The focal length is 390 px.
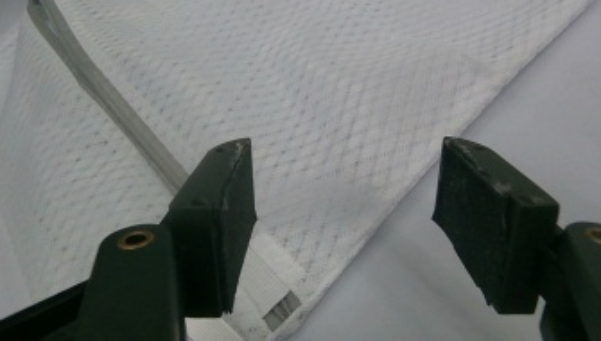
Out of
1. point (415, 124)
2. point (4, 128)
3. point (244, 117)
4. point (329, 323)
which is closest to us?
point (329, 323)

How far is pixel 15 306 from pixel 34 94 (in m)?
0.119

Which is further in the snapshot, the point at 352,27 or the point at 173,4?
the point at 173,4

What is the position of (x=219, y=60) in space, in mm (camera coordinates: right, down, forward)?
(-45, -62, 220)

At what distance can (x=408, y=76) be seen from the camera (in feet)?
0.592

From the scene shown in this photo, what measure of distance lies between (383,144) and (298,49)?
0.251 feet

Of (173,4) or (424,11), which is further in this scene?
(173,4)

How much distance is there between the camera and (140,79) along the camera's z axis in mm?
219

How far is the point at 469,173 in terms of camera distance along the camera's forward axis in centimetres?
8.5

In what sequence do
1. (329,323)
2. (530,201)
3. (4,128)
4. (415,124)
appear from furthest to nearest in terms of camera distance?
(4,128) → (415,124) → (329,323) → (530,201)

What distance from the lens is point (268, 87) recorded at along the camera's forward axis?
0.200 meters

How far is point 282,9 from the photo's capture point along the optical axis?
22.7 centimetres

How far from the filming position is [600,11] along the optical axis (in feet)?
0.556

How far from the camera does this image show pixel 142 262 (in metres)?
0.065

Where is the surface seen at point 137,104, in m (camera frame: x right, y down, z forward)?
(-0.086, -0.035, 0.210)

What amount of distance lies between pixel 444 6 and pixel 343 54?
5.9 cm

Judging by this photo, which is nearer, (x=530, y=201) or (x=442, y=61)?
(x=530, y=201)

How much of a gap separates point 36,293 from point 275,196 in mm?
112

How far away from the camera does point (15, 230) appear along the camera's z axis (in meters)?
0.199

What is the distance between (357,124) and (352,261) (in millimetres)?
62

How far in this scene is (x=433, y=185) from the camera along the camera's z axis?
0.153 meters

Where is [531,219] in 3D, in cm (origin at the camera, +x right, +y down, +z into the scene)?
(4.3, 0.9, 7.0)
